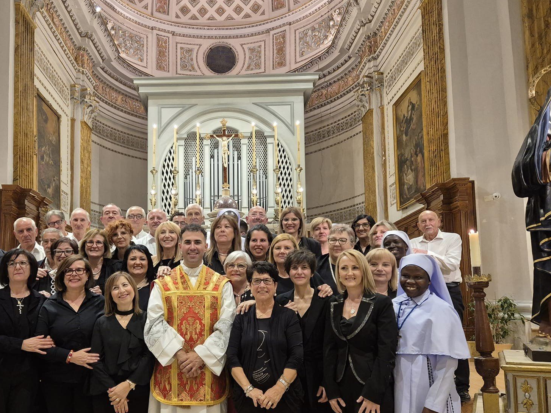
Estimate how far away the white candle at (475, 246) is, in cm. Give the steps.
Edge pixels: (473, 230), (476, 266)
Actual size ≈ 24.0 cm
Size in the image = √((476 - 473)² + (266 - 230)²) = 36 px
Focal length ≈ 490 px
Distance = focal length × actual size / size in the image = 490 × 24.0 / 36 = 326.7 cm
